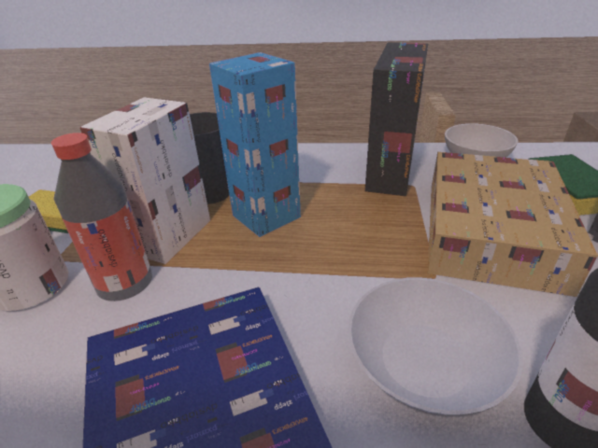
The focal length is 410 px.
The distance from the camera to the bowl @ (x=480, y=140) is 0.72 m.
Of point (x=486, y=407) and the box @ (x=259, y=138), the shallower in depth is point (x=486, y=407).
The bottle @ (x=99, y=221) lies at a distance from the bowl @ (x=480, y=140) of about 0.62 m.
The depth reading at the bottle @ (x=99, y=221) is 0.39 m.
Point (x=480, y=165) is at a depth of 0.55 m.
